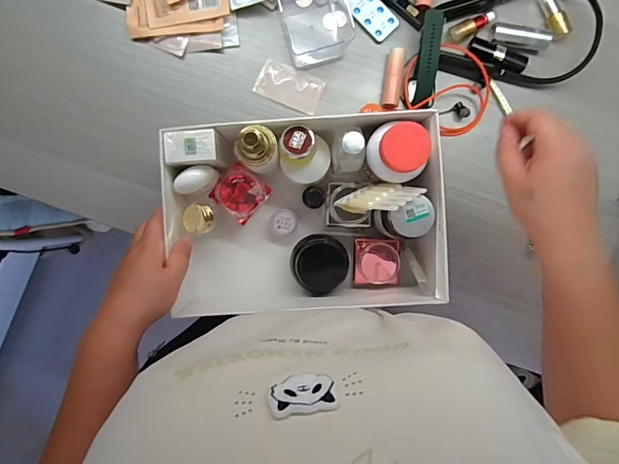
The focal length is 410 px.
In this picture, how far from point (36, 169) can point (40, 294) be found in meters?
0.952

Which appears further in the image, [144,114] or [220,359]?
[144,114]

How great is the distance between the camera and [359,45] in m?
0.533

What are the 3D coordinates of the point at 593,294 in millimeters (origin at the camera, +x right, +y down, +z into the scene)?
(228, 49, 342)

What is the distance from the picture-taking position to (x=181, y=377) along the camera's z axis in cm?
27.5

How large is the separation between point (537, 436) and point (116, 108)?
57.1 centimetres

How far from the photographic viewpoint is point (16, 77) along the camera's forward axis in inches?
20.66

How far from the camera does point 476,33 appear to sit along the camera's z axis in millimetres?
529

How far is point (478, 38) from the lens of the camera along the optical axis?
52.9 cm

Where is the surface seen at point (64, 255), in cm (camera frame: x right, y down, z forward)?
(-78.9, 7.5, 127.5)

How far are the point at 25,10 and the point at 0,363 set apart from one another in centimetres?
123.4

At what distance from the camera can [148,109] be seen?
54.2cm

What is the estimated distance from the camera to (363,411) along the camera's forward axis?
241 mm

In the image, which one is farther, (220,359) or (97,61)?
(97,61)

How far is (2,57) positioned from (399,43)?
53.0 cm

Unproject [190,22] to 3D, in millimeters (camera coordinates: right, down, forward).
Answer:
(-154, -273, 514)

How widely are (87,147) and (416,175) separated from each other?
43.8 centimetres

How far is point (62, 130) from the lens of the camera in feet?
1.772

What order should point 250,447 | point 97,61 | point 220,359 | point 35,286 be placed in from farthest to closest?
point 35,286, point 97,61, point 220,359, point 250,447

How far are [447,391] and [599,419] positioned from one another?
0.603ft

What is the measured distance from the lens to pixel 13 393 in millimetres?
1385

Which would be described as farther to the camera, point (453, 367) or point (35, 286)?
point (35, 286)

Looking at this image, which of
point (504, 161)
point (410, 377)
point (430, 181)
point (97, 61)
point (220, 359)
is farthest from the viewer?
point (97, 61)
